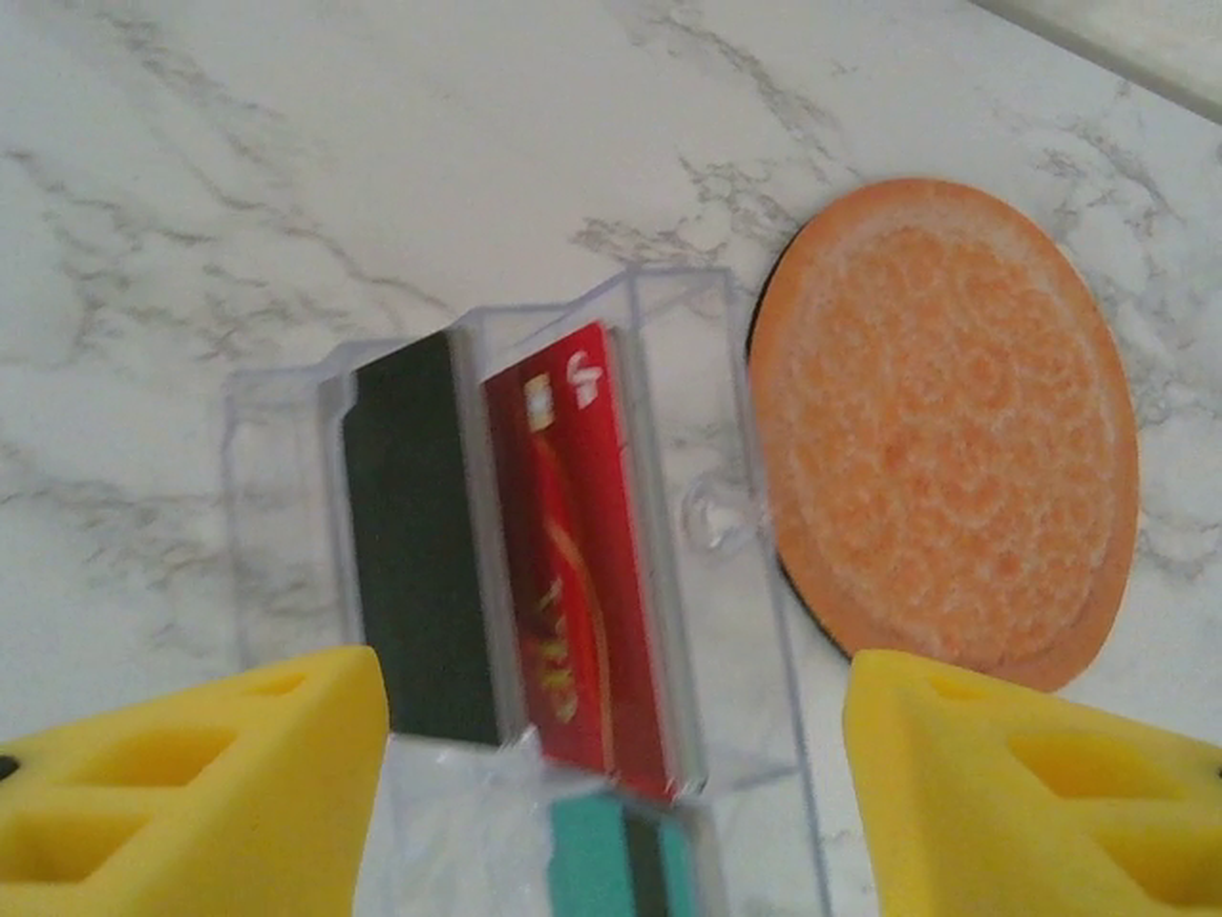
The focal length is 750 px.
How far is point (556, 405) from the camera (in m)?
0.152
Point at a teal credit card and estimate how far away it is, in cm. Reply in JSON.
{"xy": [625, 860], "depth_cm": 14.4}
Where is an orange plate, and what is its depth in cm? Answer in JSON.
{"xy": [948, 430], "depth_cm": 29.8}
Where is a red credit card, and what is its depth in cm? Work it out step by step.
Location: (554, 405)
Edges: (545, 348), (606, 773)
Span in pixels = sqrt((606 - 545)**2 + (773 - 348)**2) = 429 px
Actual span ~ 8.6 cm
Depth = focal length * actual span / span in pixels = 750 * 8.6 / 429 = 15.0 cm
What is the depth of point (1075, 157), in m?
0.368
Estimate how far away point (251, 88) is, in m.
0.215
